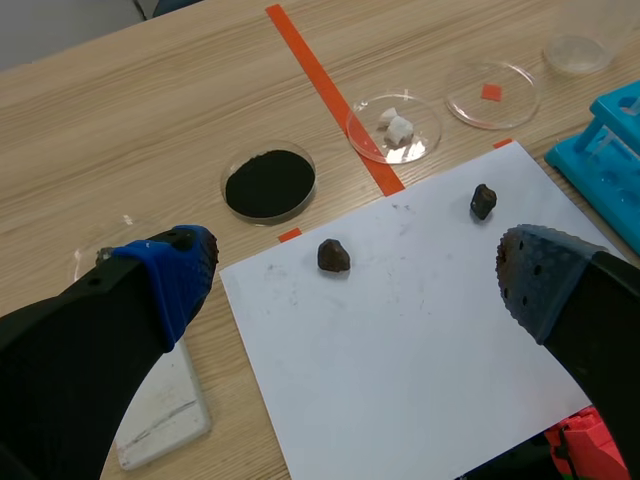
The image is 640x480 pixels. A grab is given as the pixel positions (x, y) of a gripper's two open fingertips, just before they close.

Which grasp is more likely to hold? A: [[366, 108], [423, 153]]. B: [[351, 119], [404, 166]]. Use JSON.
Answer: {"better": "A", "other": "misses"}

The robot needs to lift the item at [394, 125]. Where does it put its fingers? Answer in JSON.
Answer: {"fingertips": [[376, 142], [411, 117]]}

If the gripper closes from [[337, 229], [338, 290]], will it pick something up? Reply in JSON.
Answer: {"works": true}

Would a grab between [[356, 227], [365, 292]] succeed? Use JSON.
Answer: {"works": false, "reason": "misses"}

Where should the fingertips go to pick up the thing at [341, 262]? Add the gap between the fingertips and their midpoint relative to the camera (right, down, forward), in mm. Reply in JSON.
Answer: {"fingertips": [[305, 263], [361, 255]], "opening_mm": 47, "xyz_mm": [8, 10, 326]}

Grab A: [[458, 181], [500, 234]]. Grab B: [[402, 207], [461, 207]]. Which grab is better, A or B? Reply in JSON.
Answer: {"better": "A", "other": "misses"}

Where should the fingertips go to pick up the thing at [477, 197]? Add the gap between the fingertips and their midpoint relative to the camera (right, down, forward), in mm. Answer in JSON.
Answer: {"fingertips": [[458, 205], [504, 206]], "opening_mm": 39, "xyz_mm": [135, -35, 336]}

